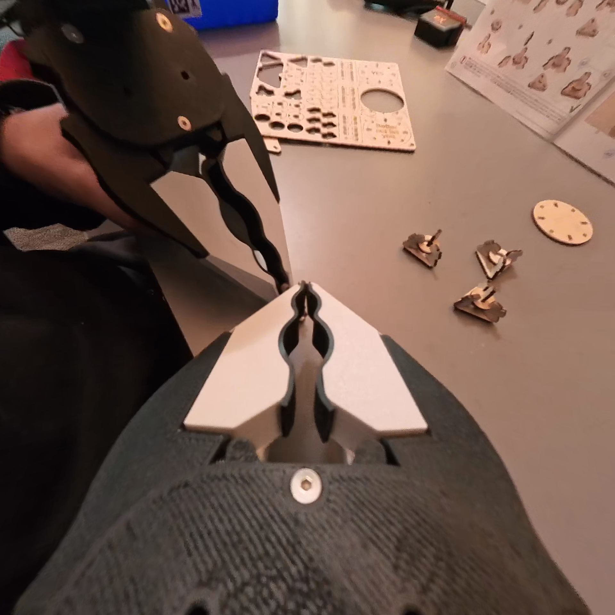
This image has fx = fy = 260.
Of the spot at pixel [92, 12] and the spot at pixel [214, 42], nearest the camera position is the spot at pixel [92, 12].
The difference in camera distance, the spot at pixel [284, 457] minus the spot at pixel [151, 90], is three centimetres.
The distance from the spot at pixel [284, 457] to the spot at pixel [92, 12] is twenty-two centimetres.
The spot at pixel [63, 524] appears at a camera distance of thirteen centimetres.
